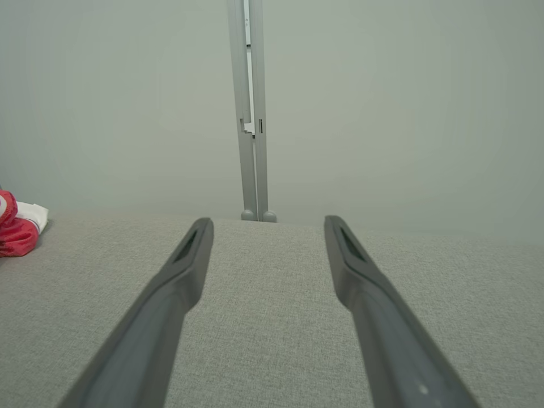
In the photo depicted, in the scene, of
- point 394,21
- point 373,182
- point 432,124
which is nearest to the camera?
point 394,21

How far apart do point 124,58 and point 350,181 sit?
0.693 metres

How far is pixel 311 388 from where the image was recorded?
226mm

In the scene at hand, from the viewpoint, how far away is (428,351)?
0.065m

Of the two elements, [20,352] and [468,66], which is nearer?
[20,352]

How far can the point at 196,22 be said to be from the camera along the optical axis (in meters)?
0.665

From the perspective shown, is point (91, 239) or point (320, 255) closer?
point (320, 255)

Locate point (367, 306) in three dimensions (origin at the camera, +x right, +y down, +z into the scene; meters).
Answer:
(0.026, 0.029, 0.079)

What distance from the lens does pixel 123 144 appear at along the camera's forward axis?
0.842 m

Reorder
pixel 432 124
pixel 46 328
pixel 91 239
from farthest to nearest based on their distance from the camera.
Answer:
1. pixel 432 124
2. pixel 91 239
3. pixel 46 328

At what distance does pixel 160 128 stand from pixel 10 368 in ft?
2.211

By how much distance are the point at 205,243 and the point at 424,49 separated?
692mm

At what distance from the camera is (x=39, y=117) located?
0.865m

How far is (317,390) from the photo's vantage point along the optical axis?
22.4cm

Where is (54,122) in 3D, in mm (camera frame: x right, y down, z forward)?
(-708, -265, 862)

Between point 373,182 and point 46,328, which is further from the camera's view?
point 373,182

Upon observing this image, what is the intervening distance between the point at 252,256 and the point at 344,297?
1.000ft

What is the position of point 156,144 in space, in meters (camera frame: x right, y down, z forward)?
(-0.345, -0.178, 0.819)

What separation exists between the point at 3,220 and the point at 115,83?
522 millimetres

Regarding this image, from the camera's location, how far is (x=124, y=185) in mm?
904

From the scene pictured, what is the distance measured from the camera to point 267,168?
0.779 m

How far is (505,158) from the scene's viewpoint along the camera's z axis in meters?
0.643

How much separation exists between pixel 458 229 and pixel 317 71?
1.735ft
